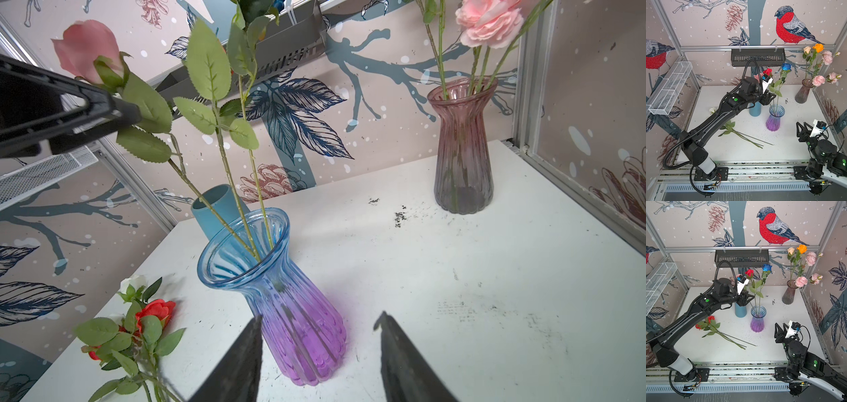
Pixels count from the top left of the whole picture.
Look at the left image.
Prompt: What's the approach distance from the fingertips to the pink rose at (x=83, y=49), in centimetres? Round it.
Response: Around 20 cm forward.

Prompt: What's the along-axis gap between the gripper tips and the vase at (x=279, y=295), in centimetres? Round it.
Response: Around 11 cm to go.

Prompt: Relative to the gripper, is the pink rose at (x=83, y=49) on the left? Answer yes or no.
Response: Yes.

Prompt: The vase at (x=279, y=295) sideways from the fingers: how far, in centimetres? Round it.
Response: 4 cm to the left.

